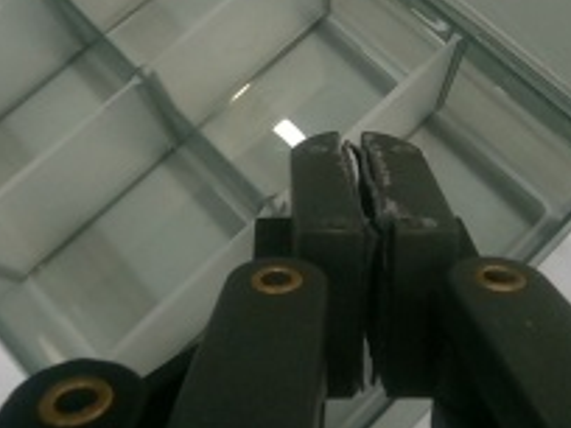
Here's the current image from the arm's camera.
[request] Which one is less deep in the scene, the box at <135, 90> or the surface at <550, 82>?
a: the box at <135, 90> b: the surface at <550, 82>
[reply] a
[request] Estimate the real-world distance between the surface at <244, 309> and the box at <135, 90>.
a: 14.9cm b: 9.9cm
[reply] b
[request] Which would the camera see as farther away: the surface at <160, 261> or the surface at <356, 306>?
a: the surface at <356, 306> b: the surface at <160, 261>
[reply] b
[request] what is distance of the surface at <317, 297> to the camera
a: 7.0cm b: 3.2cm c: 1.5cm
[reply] a
